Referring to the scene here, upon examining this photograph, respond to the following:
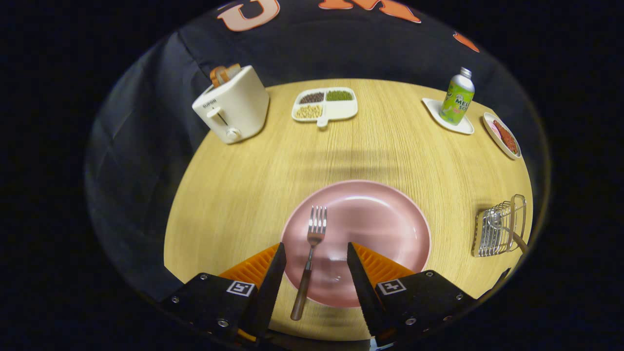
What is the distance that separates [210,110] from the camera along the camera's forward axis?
0.25 metres

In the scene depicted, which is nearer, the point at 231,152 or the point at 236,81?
the point at 236,81

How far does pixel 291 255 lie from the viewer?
20.1 cm

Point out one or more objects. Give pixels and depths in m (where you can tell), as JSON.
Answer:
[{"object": "green bottle", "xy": [457, 97]}, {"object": "small dish", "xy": [502, 135]}, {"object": "pale wood-grain table", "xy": [243, 195], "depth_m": 0.283}, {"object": "wire cutlery holder", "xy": [497, 229]}, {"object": "white toaster", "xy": [234, 107], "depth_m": 0.267}, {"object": "fork", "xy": [310, 256], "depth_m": 0.193}]

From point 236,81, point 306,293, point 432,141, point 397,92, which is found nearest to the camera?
point 306,293

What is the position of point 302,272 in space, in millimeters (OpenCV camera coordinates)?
(-17, 132, 173)

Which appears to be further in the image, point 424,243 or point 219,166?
point 219,166

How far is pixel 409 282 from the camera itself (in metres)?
0.06

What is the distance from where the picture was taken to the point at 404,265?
171 millimetres

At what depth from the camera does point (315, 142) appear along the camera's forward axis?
317 millimetres

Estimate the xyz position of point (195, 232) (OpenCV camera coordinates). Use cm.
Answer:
(-26.7, 12.8, 26.2)

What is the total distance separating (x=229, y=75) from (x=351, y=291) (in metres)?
0.51

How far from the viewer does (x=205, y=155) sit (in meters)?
0.37

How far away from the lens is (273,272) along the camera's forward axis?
0.10m

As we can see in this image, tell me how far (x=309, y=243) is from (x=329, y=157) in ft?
0.58

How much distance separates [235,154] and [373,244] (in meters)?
0.36

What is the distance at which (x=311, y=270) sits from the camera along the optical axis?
0.575 ft

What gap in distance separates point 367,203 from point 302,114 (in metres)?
0.28
